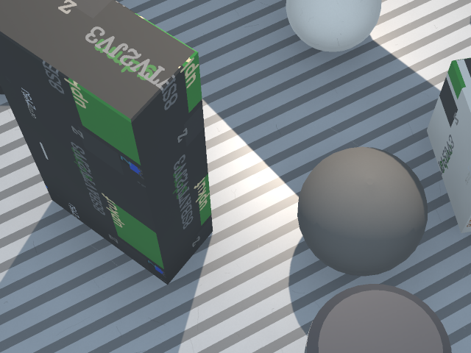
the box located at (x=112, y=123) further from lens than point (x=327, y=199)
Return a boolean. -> False
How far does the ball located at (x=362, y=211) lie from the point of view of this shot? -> Looking through the camera, the ball located at (x=362, y=211) is about 16.4 inches away.
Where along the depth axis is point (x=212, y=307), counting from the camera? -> The z-distance from the camera to point (x=212, y=307) is 18.2 inches.
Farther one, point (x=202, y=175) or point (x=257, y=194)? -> Of point (x=202, y=175) and point (x=257, y=194), the one farther from the camera is point (x=257, y=194).
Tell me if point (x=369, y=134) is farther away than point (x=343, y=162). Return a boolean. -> True
